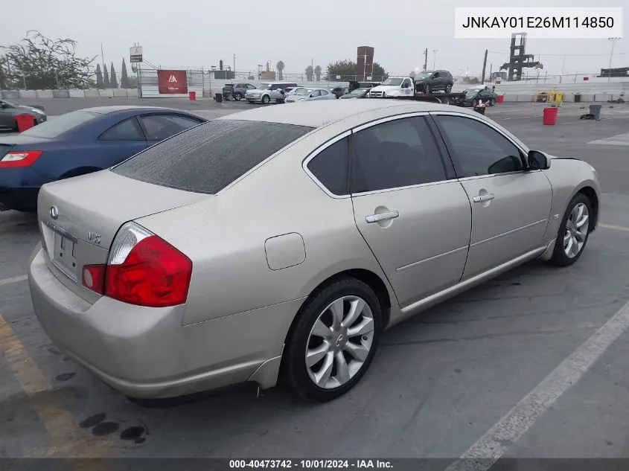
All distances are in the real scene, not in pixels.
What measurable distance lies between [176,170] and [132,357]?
1.12 meters

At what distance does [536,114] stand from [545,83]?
37.7 meters

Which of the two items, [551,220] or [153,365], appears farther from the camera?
[551,220]

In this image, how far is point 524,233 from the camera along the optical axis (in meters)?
3.77

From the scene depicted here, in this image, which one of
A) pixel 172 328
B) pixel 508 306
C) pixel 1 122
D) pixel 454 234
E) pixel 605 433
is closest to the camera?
pixel 172 328

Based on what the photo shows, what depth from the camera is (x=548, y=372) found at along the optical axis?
2943 millimetres

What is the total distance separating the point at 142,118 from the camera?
6.13 meters

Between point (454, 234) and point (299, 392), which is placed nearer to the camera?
point (299, 392)

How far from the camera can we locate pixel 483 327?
350 centimetres

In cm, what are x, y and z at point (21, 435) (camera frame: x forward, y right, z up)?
(243, -144, -99)

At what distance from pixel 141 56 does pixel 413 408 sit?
55.3 meters

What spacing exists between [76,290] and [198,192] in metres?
0.73

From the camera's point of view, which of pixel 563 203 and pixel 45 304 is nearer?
pixel 45 304

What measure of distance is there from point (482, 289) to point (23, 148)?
4.88 m

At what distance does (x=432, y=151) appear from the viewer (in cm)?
318

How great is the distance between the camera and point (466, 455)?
2285 mm

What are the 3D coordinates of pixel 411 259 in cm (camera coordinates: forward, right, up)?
(286, 56, -14)

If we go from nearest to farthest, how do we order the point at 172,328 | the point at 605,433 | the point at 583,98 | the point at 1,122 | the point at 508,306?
1. the point at 172,328
2. the point at 605,433
3. the point at 508,306
4. the point at 1,122
5. the point at 583,98

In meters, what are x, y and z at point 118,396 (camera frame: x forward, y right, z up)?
(2.76, -1.09, -0.90)

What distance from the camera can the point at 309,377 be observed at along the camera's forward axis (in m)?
2.51

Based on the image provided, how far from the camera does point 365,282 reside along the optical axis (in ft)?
9.01

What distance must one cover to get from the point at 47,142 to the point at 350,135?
13.5 feet

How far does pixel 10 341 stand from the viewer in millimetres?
3314
